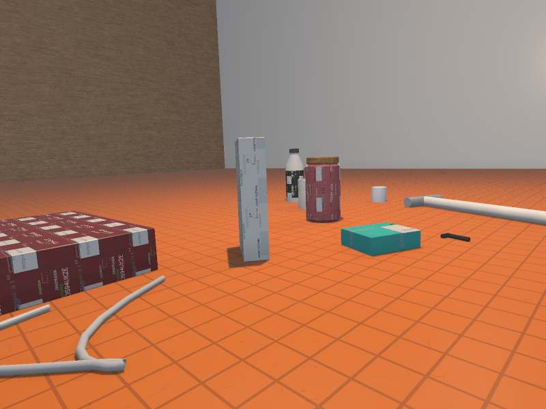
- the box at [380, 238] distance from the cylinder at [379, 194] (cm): 54.8
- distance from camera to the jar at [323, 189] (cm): 72.8
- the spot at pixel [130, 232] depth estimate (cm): 43.5
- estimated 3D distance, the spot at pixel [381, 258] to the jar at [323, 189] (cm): 27.2
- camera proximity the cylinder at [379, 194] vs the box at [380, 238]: box
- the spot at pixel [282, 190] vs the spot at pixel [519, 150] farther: spot at pixel [519, 150]
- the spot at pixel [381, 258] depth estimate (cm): 48.2
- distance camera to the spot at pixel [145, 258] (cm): 45.0
